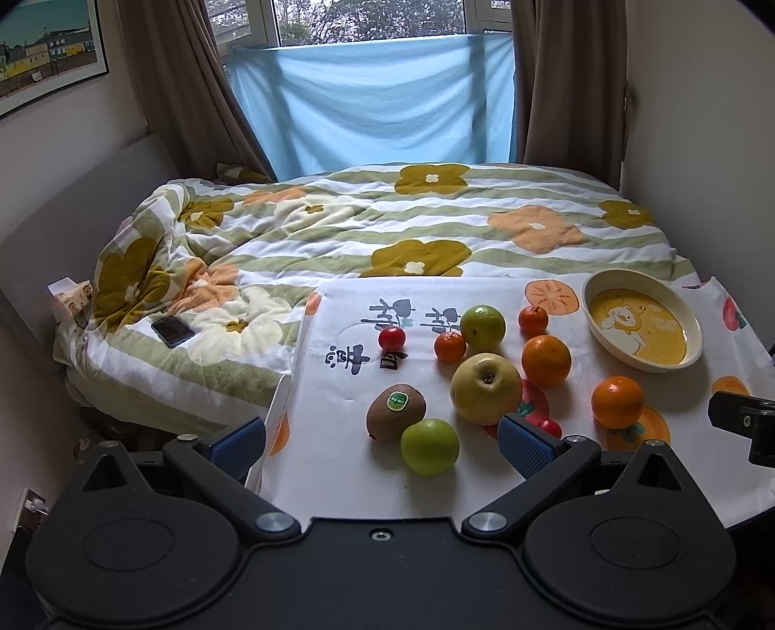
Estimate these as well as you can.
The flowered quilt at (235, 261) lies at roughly 1.013 metres from the camera.
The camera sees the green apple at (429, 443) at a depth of 0.301 metres.
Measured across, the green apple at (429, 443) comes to 0.051 metres.
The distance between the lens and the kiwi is 0.339 metres.
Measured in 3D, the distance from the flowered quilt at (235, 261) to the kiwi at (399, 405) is 0.865 metres.
